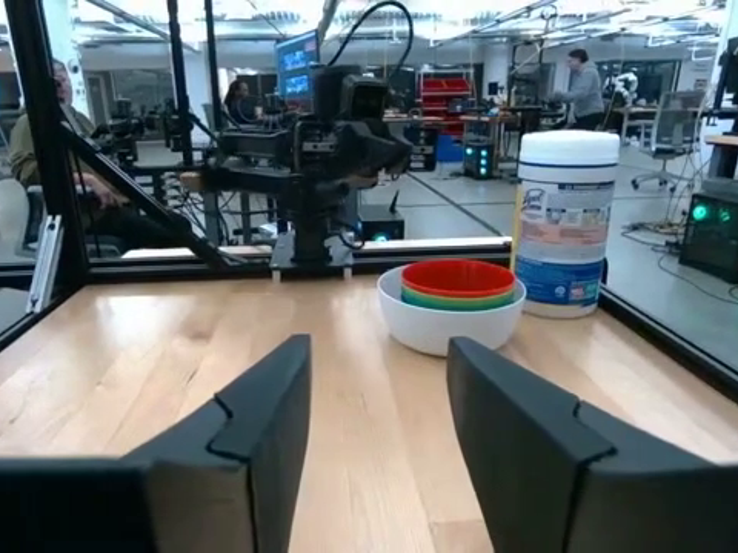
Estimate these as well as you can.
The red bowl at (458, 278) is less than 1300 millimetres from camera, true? Yes
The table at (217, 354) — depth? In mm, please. 528 millimetres
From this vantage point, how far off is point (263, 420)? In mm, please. 67 millimetres
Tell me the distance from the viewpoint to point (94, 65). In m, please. 4.320 metres
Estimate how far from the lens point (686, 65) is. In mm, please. 5494 millimetres
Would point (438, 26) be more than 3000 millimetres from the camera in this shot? Yes
